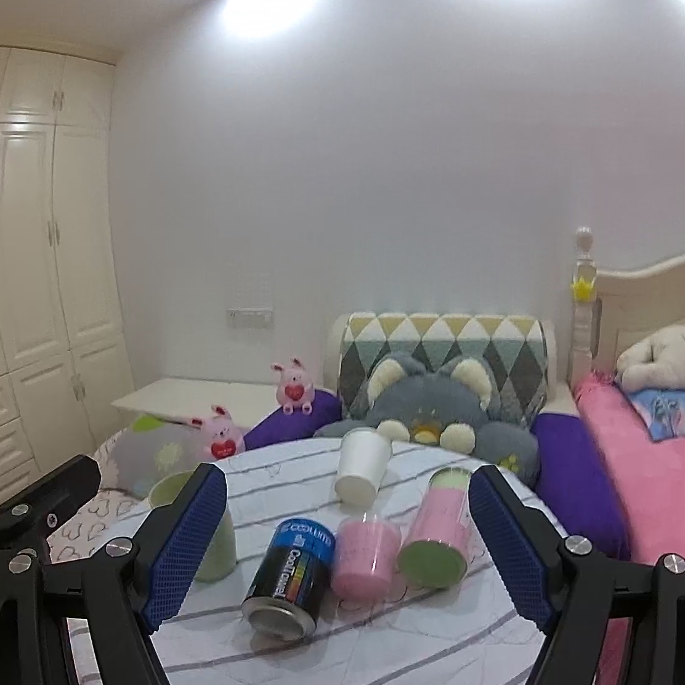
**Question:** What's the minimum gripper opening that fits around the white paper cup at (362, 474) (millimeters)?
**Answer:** 62 millimeters.

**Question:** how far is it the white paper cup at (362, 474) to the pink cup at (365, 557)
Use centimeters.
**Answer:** 14.7 centimeters.

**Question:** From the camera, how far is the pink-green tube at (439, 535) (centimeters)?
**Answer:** 31.0 centimeters.

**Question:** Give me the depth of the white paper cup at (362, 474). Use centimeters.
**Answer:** 44.9 centimeters.

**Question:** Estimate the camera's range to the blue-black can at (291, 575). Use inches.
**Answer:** 11.2 inches.

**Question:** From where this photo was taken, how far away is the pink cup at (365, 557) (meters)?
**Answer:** 0.308 meters.

